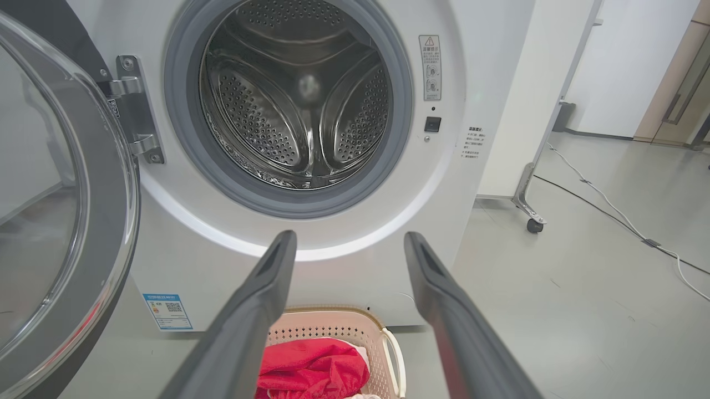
How far is point column 498, row 160 from me, looking through this camera? Measure in cm. Tell me briefly.
Estimated at 109 centimetres.
Going by depth from the camera, is point column 630, row 71 the nearer one relative to point column 185, row 194?
No
Depth of point column 607, row 318 from the viewer? Measure in cm. Answer in a sentence.
That's 69 centimetres.
